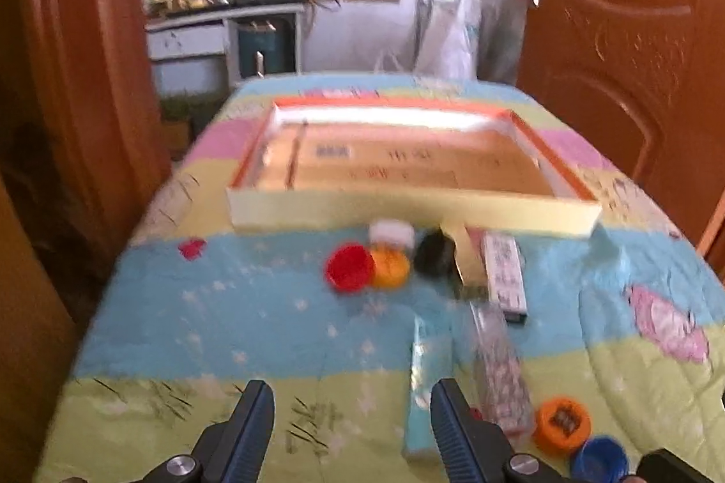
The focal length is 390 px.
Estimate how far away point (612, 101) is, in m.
0.669
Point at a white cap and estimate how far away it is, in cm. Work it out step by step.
Position in the image: (388, 231)
Endpoints: (369, 228), (414, 238)
Apparent span = √((414 - 369)² + (238 - 228)²) = 46 px
Actual span ≈ 3.0 cm
Distance from the camera = focal length · actual span / apparent span = 390 · 3.0 / 46 = 25.4 cm
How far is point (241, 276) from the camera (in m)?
0.248
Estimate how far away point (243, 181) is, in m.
0.304
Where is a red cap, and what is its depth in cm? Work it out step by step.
Position in the image: (349, 266)
Endpoints: (328, 283), (371, 254)
Apparent span = √((371 - 328)² + (283 - 254)²) = 52 px
Actual span ≈ 3.2 cm
Distance from the camera = focal length · actual span / apparent span = 390 · 3.2 / 52 = 24.0 cm
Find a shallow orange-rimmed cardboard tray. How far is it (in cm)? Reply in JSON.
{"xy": [324, 162], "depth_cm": 35.2}
